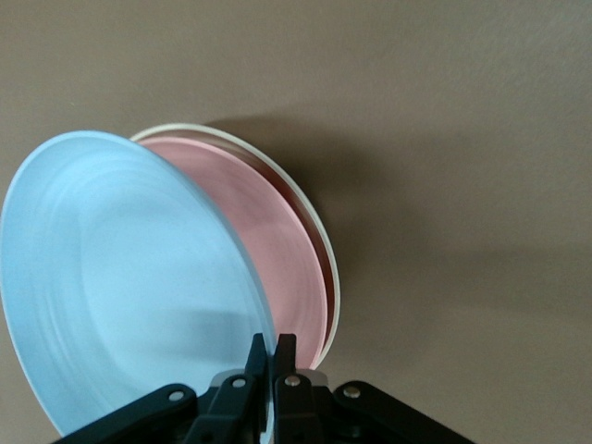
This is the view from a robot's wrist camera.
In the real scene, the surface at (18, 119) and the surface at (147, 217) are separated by 20.6 cm, point to point.
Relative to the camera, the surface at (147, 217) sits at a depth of 18.5 cm.
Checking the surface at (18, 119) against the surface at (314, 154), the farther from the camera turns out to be the surface at (18, 119).
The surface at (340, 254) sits 22.4 cm from the camera.
